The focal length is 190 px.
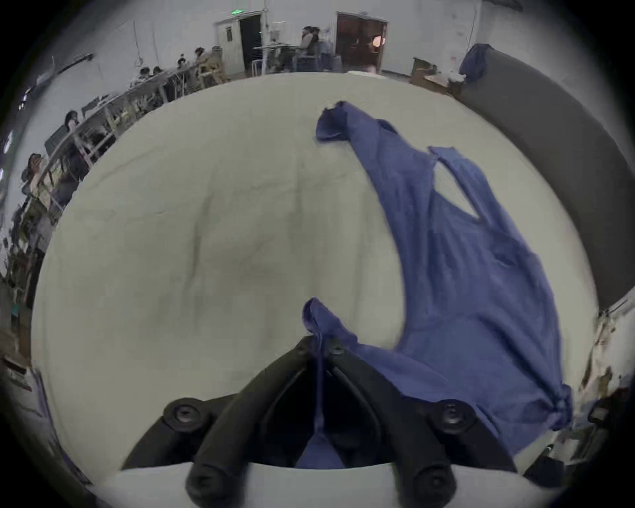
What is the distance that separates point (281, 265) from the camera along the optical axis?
0.543 feet

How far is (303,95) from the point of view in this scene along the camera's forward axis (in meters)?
0.403

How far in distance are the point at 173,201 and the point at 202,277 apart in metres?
0.130

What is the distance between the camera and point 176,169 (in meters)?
0.230

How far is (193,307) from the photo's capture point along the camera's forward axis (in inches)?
5.39

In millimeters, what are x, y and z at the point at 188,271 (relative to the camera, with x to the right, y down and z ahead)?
(-123, 16, 151)

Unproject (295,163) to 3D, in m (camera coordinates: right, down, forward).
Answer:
(-0.029, -0.118, 0.226)

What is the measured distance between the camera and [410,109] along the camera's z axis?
1.316ft

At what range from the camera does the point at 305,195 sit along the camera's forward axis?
198 mm

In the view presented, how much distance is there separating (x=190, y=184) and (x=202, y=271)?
141 mm

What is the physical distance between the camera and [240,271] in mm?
155

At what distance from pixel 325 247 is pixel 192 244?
13.5 cm

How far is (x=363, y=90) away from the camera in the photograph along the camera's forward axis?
0.467 meters

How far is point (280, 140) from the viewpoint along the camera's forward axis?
0.848 ft

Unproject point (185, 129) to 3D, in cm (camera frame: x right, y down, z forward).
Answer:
(-32.1, -30.3, 31.6)

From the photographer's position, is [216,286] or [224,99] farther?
[224,99]

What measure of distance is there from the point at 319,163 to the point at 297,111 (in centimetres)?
21.3

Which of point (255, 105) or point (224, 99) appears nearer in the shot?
point (255, 105)

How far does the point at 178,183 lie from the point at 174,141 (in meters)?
0.210

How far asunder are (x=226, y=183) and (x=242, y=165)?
3.8cm

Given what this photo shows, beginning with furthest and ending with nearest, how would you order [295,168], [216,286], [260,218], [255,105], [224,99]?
[224,99]
[255,105]
[295,168]
[260,218]
[216,286]

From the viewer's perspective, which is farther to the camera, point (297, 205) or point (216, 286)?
point (297, 205)

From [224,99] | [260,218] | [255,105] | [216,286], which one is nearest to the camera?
[216,286]
